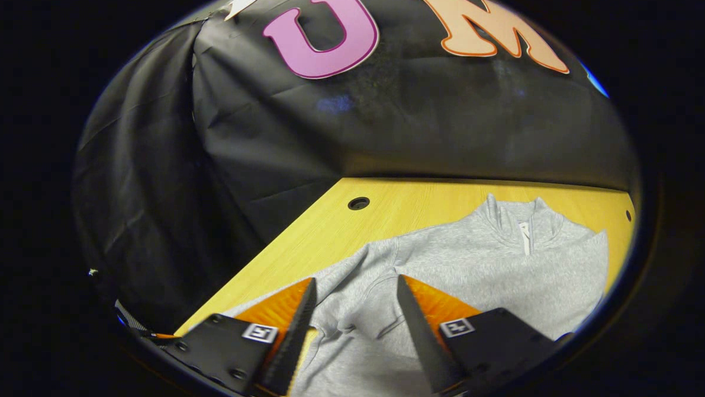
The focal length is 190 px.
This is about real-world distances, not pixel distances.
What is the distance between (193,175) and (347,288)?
0.635 meters

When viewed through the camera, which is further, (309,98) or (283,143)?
(283,143)

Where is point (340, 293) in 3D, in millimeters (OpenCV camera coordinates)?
(-17, 155, 242)

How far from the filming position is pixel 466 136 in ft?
1.075

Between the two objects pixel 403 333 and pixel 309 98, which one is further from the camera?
pixel 309 98

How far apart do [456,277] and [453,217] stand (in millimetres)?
149

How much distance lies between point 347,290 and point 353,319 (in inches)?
2.49

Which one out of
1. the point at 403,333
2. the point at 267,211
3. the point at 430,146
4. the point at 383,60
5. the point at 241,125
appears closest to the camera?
the point at 403,333

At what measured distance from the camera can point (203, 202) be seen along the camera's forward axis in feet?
1.753

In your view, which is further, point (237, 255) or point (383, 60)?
point (237, 255)

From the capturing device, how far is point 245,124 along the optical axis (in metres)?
0.457

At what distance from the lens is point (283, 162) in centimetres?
52.3

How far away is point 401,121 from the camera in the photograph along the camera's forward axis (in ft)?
1.208

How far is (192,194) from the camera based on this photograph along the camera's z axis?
481 mm

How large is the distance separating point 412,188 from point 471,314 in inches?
15.84

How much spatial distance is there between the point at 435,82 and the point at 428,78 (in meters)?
0.016

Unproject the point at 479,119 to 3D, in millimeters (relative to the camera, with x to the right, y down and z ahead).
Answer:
(258, -183, 292)

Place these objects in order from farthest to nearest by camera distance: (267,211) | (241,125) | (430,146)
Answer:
(267,211) > (241,125) > (430,146)

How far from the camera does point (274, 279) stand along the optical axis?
0.308 m

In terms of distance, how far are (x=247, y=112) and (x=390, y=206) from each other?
488 millimetres

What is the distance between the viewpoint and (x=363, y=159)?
0.472m

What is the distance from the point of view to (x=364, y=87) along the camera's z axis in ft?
1.087

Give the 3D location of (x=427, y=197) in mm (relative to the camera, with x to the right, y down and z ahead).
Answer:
(167, -2, 403)
